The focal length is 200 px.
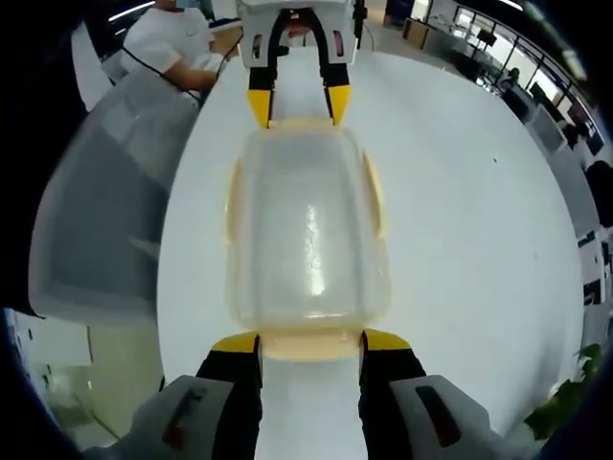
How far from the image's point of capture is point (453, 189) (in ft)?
0.787

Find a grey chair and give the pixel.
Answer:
[90, 201]

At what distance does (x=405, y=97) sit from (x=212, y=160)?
39.9cm

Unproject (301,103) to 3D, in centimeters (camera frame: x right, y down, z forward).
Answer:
(-1.5, -23.1, 29.6)

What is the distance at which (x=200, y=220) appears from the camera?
0.730 ft

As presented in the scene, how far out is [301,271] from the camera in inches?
7.02

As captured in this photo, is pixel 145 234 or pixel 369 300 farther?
pixel 145 234

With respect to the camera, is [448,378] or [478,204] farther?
[478,204]

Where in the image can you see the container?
[306,225]

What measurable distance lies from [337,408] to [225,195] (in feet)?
0.912

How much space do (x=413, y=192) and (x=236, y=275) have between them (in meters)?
0.236

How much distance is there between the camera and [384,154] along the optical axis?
256 millimetres

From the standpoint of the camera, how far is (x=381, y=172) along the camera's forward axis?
0.245m

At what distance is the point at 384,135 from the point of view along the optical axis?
0.887 ft

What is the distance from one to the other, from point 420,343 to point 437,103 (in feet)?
1.588

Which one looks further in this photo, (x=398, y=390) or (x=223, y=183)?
(x=223, y=183)

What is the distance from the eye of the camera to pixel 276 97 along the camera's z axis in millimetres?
305

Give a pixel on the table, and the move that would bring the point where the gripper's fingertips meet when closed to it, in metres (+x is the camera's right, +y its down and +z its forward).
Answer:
(470, 220), offset (0.219, -0.078, 0.095)

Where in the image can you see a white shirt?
(177, 44)

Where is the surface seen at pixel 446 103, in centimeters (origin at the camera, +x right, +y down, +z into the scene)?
(33.8, -32.7, 33.2)

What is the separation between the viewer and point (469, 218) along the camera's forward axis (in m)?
0.224
